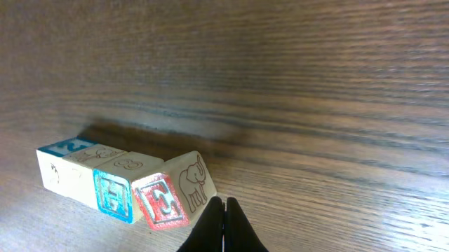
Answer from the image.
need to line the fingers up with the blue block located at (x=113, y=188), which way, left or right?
Left.
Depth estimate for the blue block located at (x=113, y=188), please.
12.9 centimeters.
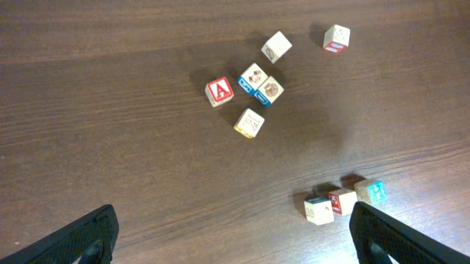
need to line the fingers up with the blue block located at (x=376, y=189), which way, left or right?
Right.
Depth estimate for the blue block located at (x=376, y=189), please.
36.0 centimeters.
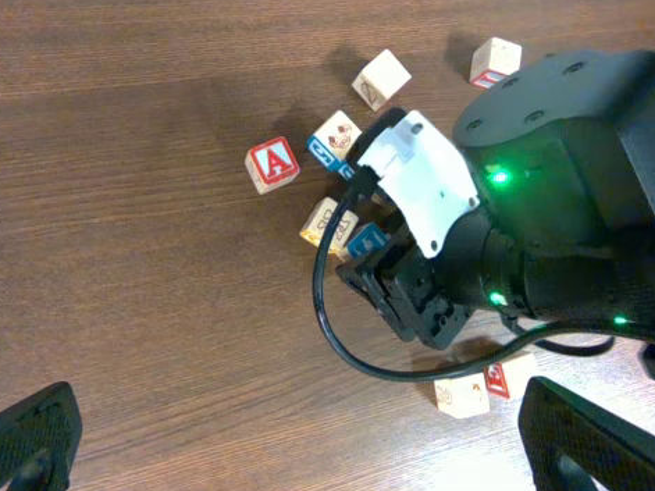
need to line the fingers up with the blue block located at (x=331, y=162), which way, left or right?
Right.
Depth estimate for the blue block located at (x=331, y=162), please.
36.3 centimeters.
